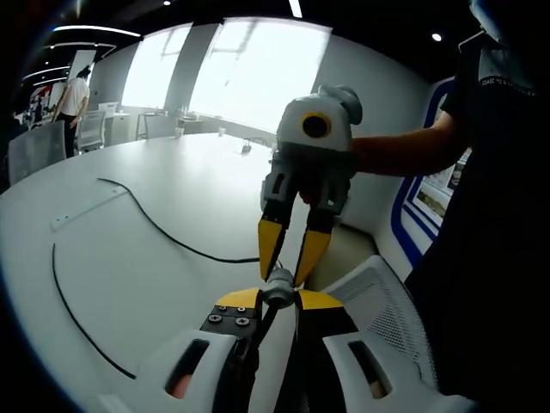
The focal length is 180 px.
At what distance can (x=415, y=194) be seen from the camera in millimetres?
1535

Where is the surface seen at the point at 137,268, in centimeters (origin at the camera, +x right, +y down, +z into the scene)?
(-26.2, 11.2, 25.1)

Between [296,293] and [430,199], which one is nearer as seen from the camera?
[296,293]

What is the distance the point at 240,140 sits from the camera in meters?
1.835

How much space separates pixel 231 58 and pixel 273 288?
3.181 meters

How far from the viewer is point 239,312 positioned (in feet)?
0.271

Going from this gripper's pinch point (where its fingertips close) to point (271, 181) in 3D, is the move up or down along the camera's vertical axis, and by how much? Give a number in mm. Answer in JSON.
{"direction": "up", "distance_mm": 85}

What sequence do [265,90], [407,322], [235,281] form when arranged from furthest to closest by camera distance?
[265,90], [235,281], [407,322]

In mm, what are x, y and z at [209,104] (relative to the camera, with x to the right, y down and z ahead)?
(-1099, -1674, 2433)

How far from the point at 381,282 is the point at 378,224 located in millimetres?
2443

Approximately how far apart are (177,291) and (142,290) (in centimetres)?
6.7

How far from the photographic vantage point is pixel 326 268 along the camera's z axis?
173.6 cm

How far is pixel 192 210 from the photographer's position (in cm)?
48.0

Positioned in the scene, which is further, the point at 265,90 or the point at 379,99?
the point at 265,90

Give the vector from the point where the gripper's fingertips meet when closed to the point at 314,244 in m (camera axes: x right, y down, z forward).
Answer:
(0.027, -0.029, 0.028)

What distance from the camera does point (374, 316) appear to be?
20.9 cm

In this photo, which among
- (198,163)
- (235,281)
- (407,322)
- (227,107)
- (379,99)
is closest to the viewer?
(407,322)

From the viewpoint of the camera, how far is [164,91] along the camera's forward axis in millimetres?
2410

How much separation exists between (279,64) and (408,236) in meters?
2.720

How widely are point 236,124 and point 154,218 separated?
239.3 cm

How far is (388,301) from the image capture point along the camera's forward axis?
0.204 metres

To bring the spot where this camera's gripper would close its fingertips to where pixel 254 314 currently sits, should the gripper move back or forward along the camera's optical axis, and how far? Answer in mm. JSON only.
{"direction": "back", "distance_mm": 34}

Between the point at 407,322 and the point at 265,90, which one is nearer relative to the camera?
the point at 407,322

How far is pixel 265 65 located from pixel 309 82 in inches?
27.94

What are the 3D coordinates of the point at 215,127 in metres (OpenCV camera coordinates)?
(-0.957, -1.242, 2.485)

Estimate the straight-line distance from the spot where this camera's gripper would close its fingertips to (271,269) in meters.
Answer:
0.032

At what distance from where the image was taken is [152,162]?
26.82 inches
